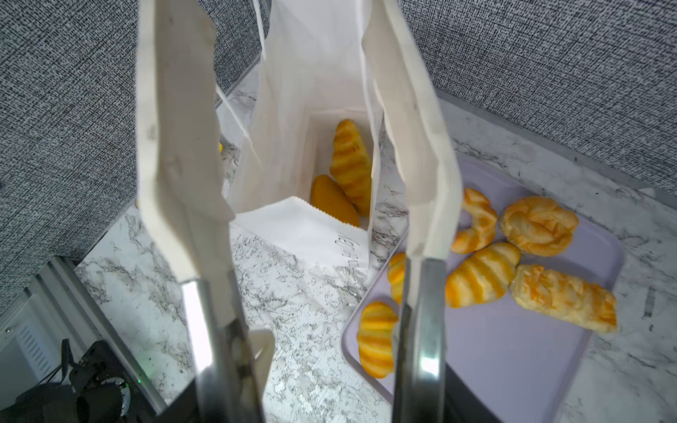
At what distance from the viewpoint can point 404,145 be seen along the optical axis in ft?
0.268

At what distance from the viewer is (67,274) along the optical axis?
0.483m

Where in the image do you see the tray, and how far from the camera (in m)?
(531, 365), 0.326 m

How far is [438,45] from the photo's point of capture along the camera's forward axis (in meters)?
0.447

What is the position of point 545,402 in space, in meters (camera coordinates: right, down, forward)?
(0.286, 0.246, 0.312)

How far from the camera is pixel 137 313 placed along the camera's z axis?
0.437 m

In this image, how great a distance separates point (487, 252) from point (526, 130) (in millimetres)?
253

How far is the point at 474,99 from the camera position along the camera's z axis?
1.566 ft

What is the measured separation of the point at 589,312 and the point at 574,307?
0.014 meters

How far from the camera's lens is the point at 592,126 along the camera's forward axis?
0.385 meters

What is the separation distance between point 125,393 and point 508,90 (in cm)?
81.2

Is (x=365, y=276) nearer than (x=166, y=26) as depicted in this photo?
No

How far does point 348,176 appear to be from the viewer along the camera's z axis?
1.232ft

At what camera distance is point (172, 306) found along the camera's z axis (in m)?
0.430

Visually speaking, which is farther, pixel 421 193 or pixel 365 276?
pixel 365 276

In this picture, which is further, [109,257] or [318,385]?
[109,257]

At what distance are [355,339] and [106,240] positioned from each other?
1.760ft

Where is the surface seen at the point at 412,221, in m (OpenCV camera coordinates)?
(0.025, 0.005, 0.071)
